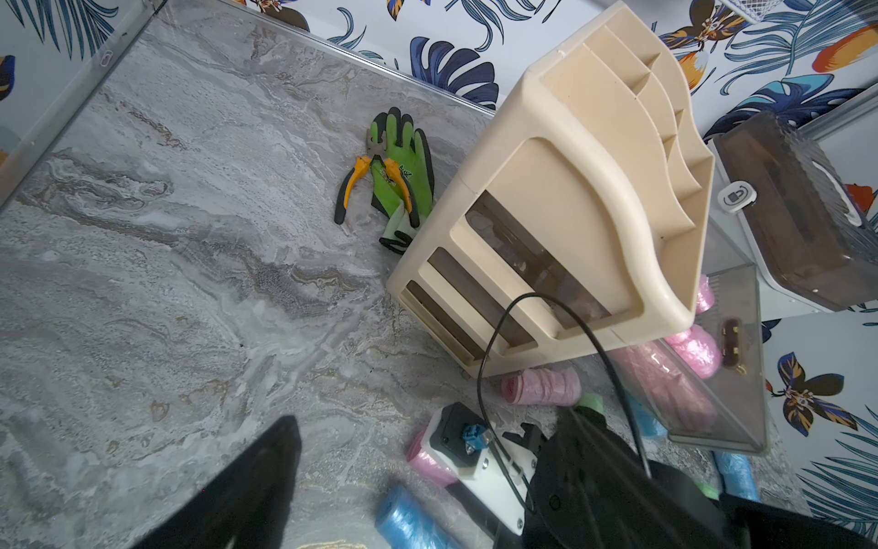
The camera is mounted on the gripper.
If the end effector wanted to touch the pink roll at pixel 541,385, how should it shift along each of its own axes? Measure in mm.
Right: 132 mm, down: 207 mm, forward: 204 mm.
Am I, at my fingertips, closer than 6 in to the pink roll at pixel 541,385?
Nope.
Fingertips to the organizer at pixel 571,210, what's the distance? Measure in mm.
About 136 mm.
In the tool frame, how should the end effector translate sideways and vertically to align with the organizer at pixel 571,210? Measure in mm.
Right: 79 mm, up: 33 mm.
